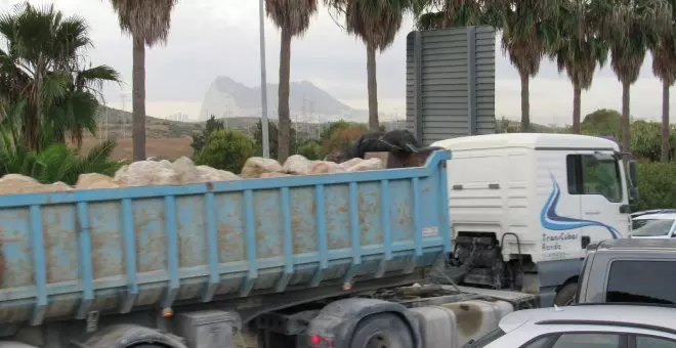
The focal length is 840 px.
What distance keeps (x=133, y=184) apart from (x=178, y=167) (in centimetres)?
44

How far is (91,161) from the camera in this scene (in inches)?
564

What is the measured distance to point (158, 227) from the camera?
7.04 m

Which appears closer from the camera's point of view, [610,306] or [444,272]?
[610,306]

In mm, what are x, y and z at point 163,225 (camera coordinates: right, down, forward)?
(-1467, 434, 7055)

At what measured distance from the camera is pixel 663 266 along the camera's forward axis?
5.64 metres

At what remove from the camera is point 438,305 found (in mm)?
9336

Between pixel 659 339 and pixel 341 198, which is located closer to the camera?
pixel 659 339

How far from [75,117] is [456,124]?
7.86m

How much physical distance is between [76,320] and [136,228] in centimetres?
96

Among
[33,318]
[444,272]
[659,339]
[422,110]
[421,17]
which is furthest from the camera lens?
[421,17]

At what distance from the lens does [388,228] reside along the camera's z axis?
8.42 metres

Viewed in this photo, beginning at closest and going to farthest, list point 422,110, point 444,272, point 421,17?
point 444,272 → point 422,110 → point 421,17

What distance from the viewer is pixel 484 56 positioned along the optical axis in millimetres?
15281

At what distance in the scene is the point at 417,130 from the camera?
53.7ft

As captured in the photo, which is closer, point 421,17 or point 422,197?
point 422,197

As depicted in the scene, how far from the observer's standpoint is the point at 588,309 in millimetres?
5082

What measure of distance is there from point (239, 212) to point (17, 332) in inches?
81.3

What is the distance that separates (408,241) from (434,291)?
1.52 metres

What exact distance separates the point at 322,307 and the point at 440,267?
4.92 ft

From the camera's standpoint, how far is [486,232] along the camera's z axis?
11.0 metres

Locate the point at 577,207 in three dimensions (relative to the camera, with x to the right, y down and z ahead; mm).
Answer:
(3110, 433, 10922)

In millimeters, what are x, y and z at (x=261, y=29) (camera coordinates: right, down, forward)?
(-1969, -3740, 21672)
